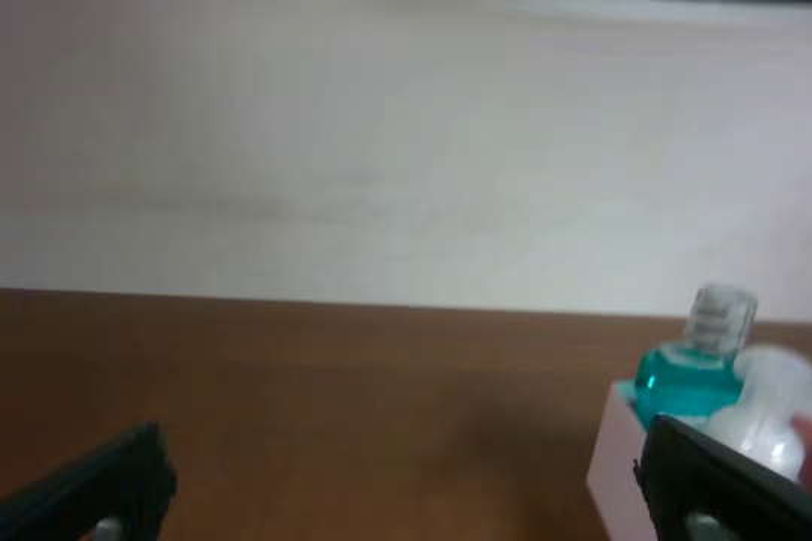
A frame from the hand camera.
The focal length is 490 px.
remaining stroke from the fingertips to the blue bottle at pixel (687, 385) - 171 mm
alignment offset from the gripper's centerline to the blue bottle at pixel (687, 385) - right: 173 mm, down: 125 mm
